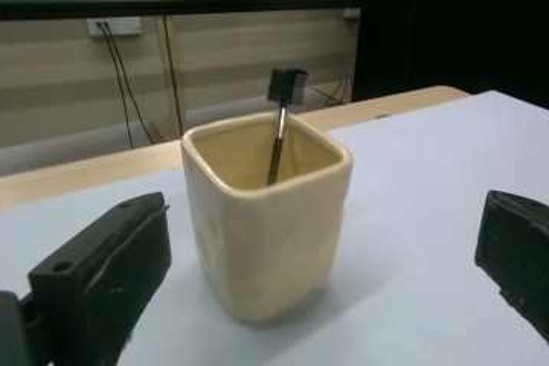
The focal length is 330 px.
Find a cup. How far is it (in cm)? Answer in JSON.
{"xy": [266, 221], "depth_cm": 16.4}
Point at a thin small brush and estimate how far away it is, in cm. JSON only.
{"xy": [282, 115], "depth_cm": 22.5}
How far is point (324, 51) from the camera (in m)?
1.741
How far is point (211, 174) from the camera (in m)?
0.165
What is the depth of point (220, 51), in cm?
144.4
